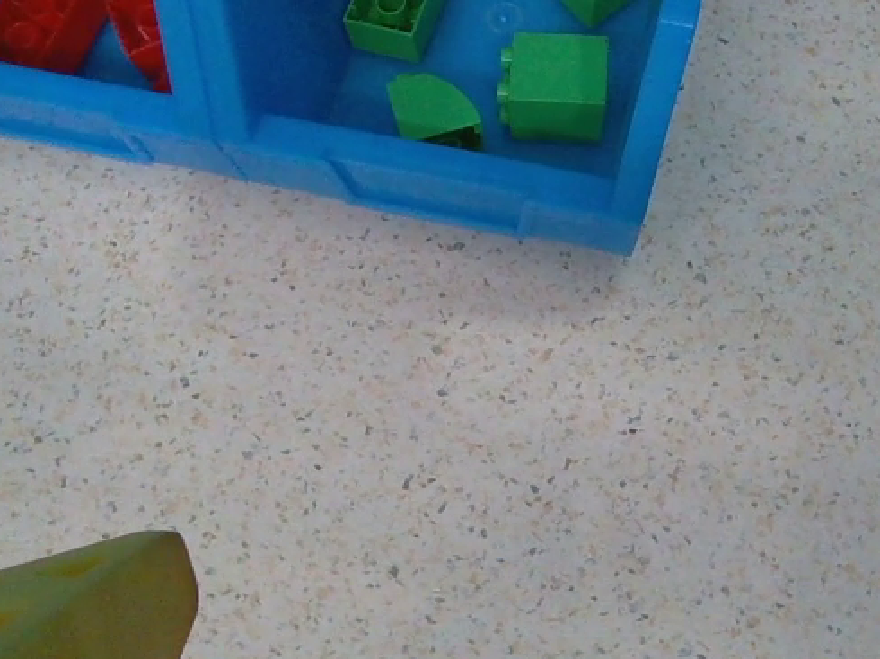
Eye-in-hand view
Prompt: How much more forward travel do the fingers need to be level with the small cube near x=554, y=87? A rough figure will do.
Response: 21 cm

